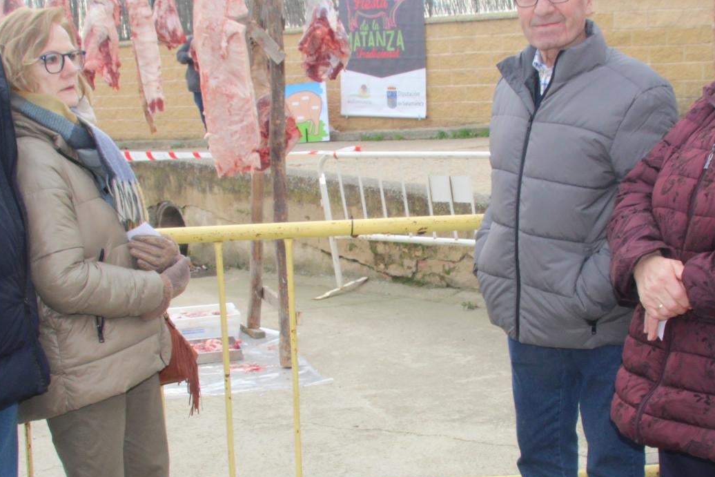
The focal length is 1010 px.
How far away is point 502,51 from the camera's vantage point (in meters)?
16.0

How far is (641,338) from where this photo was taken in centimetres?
253

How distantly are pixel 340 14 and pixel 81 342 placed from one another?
597 inches

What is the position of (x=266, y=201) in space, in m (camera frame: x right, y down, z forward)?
(-0.96, -0.39, 10.75)

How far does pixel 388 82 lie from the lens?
16.7 meters

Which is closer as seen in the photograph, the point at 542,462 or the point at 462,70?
the point at 542,462

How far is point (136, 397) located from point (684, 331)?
151cm

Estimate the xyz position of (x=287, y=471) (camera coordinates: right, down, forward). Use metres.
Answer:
(-0.31, 1.04, 4.48)

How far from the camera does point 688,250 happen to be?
2.40 metres

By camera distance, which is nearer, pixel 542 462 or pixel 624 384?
pixel 624 384

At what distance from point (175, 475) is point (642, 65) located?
2.74 metres

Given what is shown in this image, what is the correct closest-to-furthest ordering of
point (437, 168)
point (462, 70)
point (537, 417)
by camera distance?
point (537, 417) → point (437, 168) → point (462, 70)

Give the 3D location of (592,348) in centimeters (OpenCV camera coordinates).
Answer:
(68, 32, 291)

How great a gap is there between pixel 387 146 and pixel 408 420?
10.4m

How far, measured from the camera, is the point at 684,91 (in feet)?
49.8

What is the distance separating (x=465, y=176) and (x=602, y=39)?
5179 millimetres

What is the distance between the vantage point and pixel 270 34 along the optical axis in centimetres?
649

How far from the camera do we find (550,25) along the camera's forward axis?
9.52 feet

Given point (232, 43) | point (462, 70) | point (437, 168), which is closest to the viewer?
point (232, 43)

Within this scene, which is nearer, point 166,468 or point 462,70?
point 166,468

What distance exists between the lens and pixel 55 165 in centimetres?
263

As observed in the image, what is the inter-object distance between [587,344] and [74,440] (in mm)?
1445

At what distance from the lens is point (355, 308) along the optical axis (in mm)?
8080
